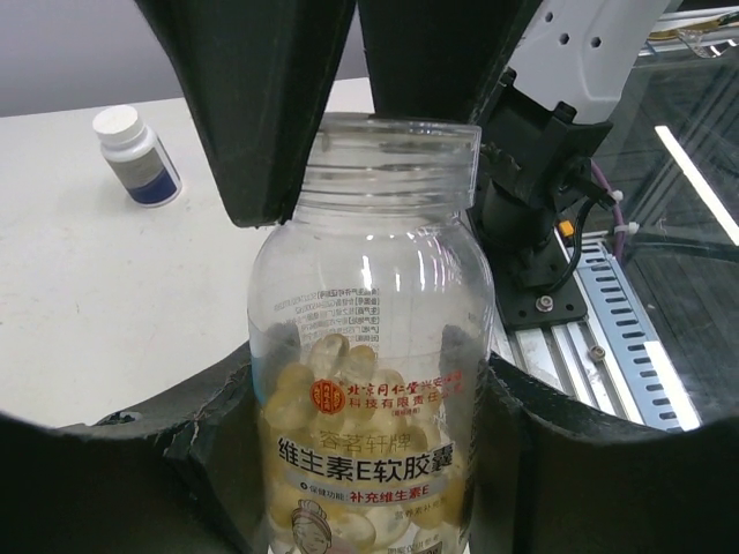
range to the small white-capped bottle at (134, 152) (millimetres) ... 398
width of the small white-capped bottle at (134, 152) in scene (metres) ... 0.050
